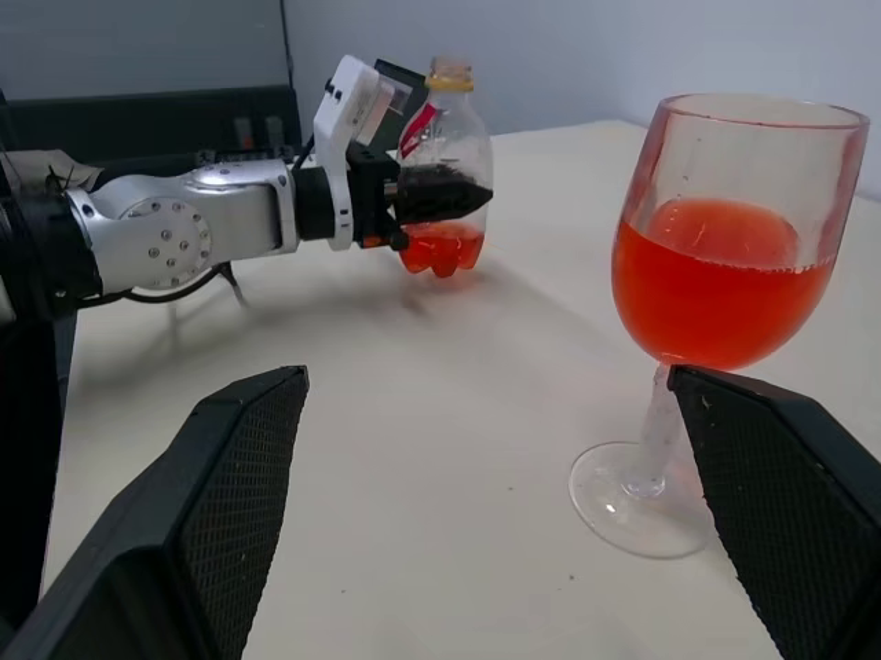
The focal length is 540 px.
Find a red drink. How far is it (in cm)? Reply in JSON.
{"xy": [448, 246], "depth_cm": 40.2}
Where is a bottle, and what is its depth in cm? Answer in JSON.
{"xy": [445, 138], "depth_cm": 36.3}
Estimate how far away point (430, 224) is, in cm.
38.3
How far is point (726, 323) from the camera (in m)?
0.167
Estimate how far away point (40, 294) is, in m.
0.279
